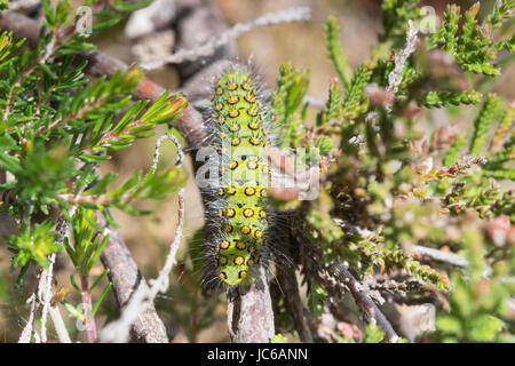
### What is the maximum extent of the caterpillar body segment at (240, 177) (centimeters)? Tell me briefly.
The estimate for the length of the caterpillar body segment at (240, 177) is 5 centimeters.

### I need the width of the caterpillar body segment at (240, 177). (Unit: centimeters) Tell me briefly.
The caterpillar body segment at (240, 177) is roughly 1 centimeter across.

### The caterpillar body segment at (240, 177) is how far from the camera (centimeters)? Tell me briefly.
The caterpillar body segment at (240, 177) lies at roughly 14 centimeters from the camera.

